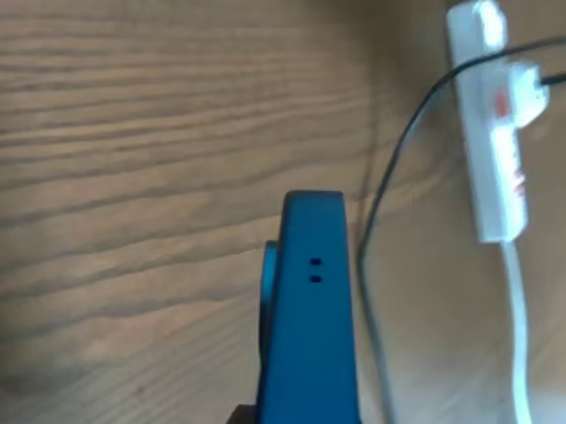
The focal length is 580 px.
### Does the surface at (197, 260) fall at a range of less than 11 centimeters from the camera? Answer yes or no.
no

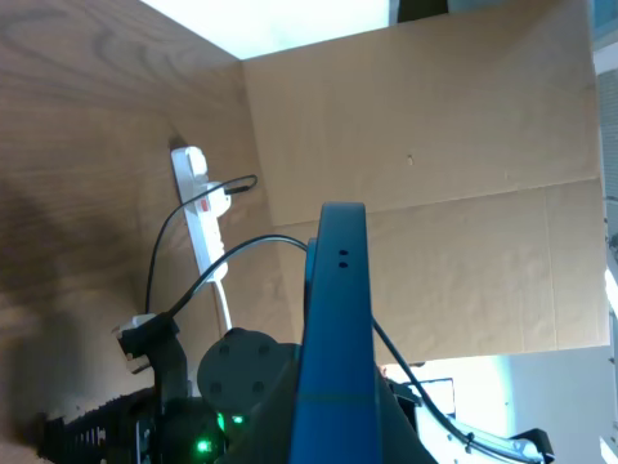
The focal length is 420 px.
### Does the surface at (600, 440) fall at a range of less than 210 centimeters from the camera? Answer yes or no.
no

